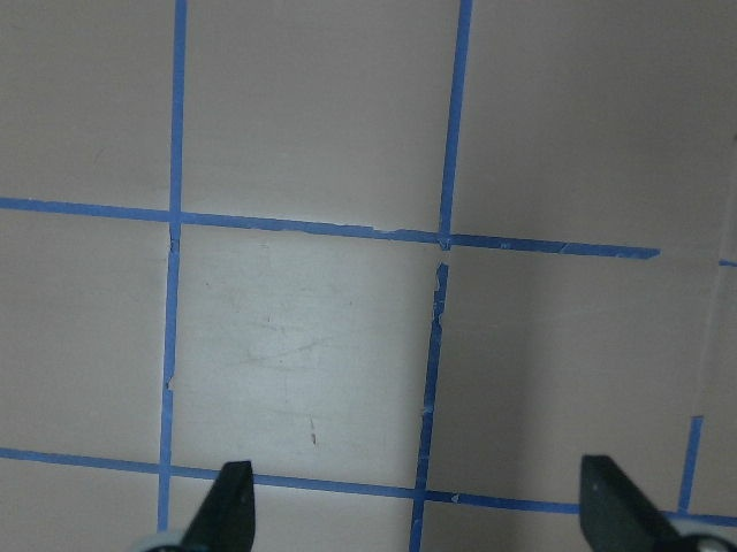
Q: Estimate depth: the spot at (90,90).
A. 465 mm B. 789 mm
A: A
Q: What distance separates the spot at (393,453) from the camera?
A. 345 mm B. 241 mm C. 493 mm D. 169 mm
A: C
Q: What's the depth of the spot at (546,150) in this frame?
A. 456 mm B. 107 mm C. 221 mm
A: A
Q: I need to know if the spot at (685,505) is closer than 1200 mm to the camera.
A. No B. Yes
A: B
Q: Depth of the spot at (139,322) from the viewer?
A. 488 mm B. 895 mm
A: A
